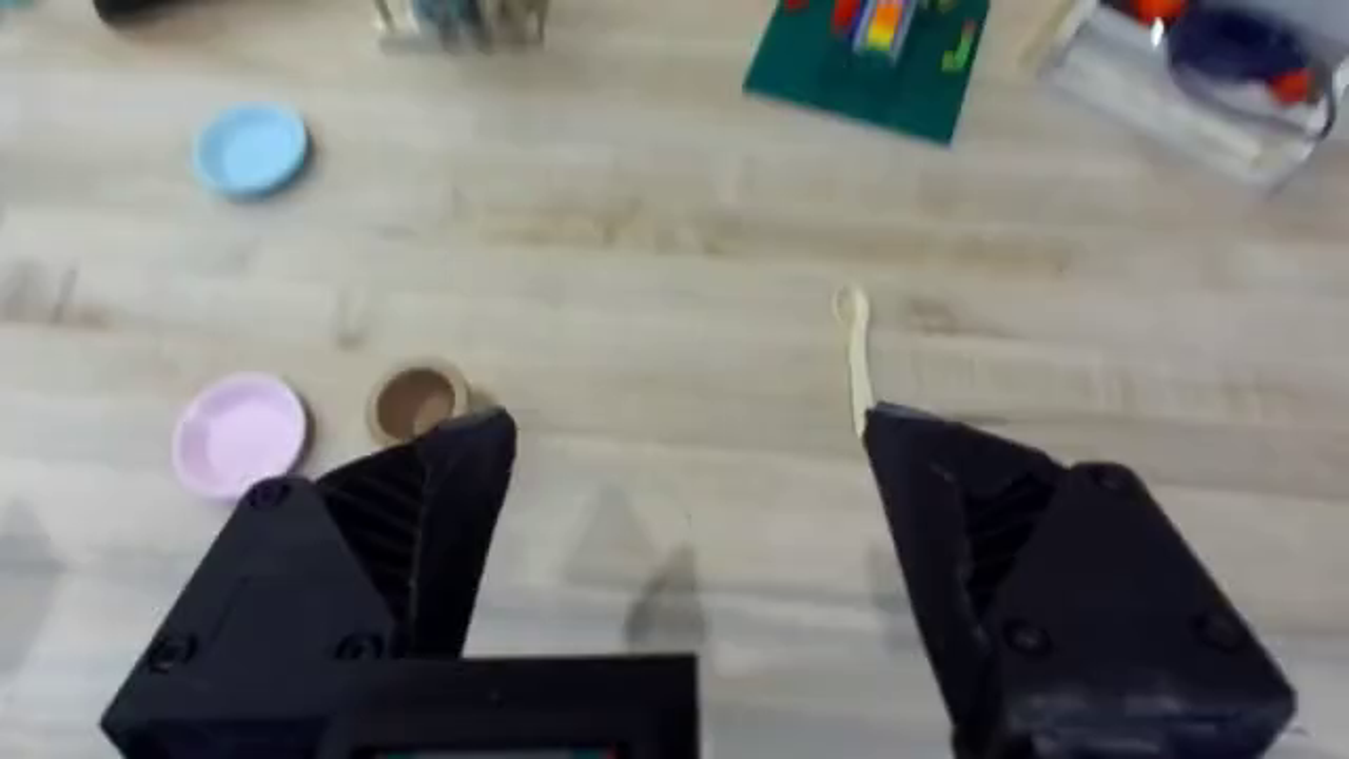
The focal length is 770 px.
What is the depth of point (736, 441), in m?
0.48
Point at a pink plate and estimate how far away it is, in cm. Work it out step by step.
Location: (241, 431)
Opposite edges: (175, 467), (301, 401)
Apparent span = sqrt((301 - 175)**2 + (467 - 401)**2) = 142 px
Physical span ~ 8.2 cm
Distance = focal length * physical span / apparent span = 770 * 8.2 / 142 = 44.5 cm
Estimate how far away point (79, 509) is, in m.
0.47
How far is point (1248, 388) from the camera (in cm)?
49.8
